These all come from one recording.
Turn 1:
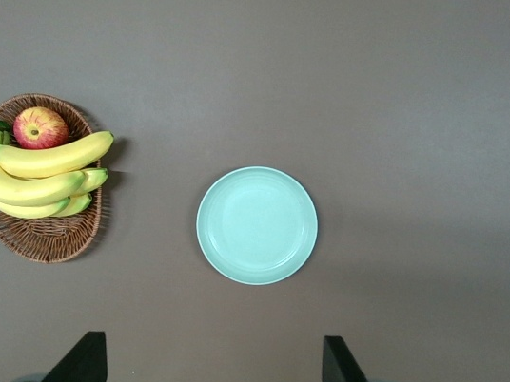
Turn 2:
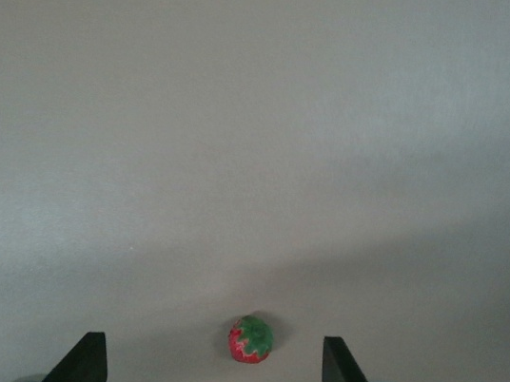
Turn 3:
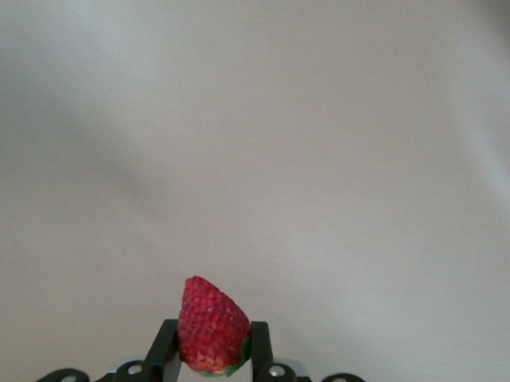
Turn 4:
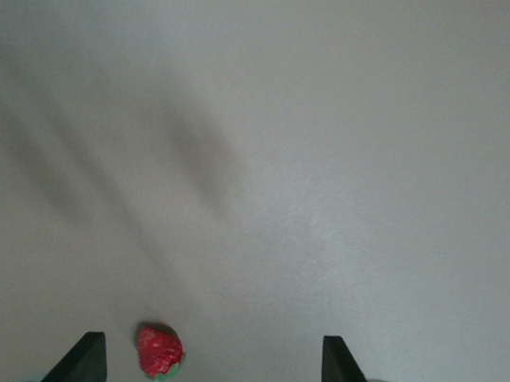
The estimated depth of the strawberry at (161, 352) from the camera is 24.7 cm.
